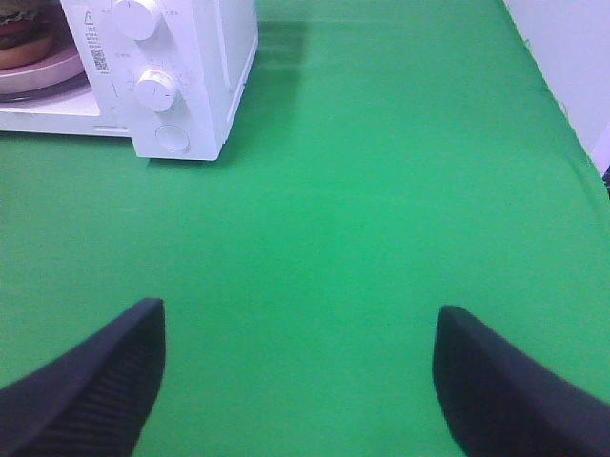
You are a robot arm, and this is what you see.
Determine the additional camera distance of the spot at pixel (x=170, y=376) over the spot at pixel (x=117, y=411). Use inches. Approx. 11.2 inches
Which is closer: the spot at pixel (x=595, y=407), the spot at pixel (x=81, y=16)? The spot at pixel (x=595, y=407)
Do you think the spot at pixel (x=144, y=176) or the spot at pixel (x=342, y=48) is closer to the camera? The spot at pixel (x=144, y=176)
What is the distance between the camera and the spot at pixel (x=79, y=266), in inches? Approx. 17.7 inches
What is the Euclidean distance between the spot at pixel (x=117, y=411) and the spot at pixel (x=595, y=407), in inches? Approx. 3.3 inches
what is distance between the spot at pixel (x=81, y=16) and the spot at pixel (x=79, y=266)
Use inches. Approx. 8.9 inches
